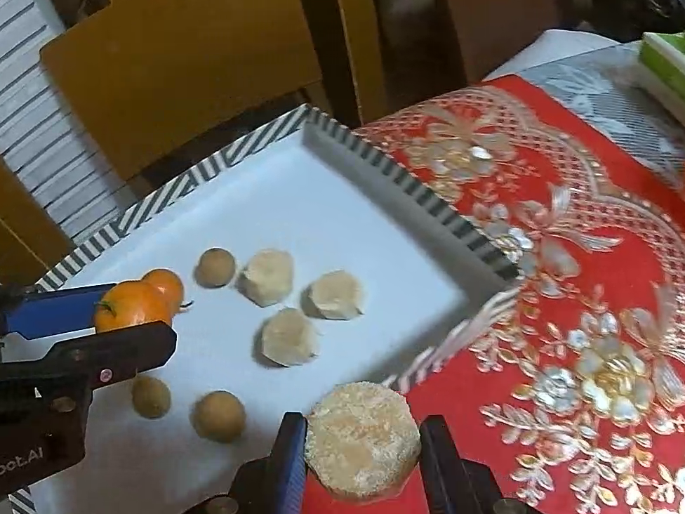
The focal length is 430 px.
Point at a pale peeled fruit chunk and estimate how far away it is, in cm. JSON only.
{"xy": [267, 277], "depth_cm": 25.8}
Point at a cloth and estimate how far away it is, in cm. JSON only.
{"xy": [648, 388], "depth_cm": 20.7}
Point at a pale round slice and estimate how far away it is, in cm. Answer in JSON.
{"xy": [364, 442], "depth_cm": 11.3}
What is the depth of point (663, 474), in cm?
18.2
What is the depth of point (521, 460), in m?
0.20
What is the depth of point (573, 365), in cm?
22.3
